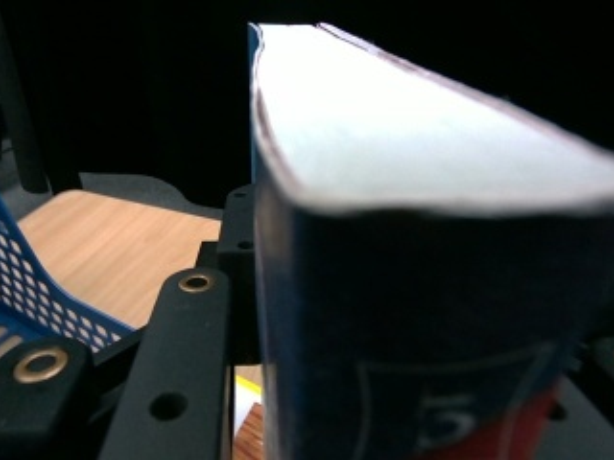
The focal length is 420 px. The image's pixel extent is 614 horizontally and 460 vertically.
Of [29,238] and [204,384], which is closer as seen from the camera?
[204,384]

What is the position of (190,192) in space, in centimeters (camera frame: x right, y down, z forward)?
(-41.3, -13.3, 144.8)

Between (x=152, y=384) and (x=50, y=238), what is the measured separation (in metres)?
0.564

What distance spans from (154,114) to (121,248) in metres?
0.943

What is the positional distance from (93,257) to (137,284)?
83 mm

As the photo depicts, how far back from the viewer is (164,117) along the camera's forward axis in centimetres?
131.8

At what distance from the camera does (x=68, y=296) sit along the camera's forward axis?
1.054 ft

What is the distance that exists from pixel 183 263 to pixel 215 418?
47.1 cm

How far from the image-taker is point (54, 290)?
0.325 m

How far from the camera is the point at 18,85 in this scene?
1.198m

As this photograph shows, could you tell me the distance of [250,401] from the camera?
29.1 cm

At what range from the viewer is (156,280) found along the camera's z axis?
472 millimetres

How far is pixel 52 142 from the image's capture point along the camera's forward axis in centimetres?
132.2

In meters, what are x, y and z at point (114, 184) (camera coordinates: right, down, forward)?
(-0.747, -0.175, 1.552)

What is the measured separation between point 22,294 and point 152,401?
39.1cm

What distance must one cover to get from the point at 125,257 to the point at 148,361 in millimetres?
487

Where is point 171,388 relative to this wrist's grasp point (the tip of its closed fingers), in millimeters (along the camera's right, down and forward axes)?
(-18, 14, -59)

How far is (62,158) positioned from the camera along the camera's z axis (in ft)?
4.525

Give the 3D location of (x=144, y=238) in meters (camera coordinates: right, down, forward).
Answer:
(-0.215, 0.011, 0.534)

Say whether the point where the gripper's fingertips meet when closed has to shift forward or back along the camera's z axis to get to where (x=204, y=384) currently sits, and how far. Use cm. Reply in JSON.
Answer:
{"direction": "back", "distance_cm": 5.8}

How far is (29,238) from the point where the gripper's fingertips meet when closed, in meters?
0.544

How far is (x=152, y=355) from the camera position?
0.060m
